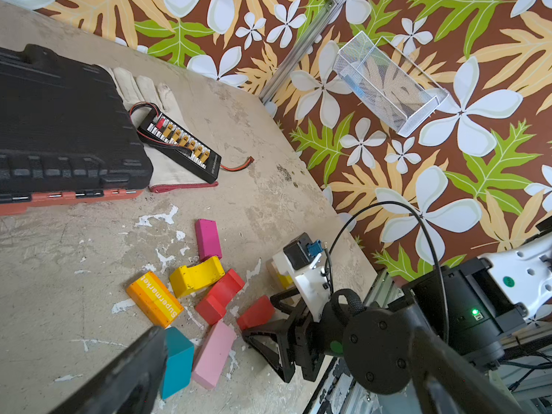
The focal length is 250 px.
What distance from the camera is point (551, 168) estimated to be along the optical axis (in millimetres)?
529

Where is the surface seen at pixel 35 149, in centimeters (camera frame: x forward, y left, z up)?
(23.9, 22.4, 5.0)

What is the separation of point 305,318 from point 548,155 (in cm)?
68.2

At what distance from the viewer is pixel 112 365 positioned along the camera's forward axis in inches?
2.94

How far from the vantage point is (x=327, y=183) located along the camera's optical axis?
875mm

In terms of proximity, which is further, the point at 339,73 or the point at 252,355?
the point at 339,73

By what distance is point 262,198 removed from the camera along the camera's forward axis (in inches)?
21.83

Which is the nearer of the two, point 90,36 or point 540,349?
point 90,36

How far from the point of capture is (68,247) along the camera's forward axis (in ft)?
0.874

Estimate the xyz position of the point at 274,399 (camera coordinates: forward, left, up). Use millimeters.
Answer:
(321, 0, -231)

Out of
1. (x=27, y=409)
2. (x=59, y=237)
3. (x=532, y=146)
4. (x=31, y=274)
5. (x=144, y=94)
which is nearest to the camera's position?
(x=27, y=409)

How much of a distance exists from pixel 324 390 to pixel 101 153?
426 mm

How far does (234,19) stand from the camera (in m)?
0.649

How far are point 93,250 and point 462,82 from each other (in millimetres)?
838

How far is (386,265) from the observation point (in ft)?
2.561

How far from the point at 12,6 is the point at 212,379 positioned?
0.587 meters

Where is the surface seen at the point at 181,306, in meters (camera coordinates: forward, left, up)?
(0.295, 0.110, -0.108)

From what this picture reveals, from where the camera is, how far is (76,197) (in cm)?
27.0

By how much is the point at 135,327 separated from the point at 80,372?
0.052 m

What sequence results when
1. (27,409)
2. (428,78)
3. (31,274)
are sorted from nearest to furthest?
1. (27,409)
2. (31,274)
3. (428,78)

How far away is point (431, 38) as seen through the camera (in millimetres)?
636

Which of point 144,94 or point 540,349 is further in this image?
point 540,349

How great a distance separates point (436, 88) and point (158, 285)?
77.9 cm
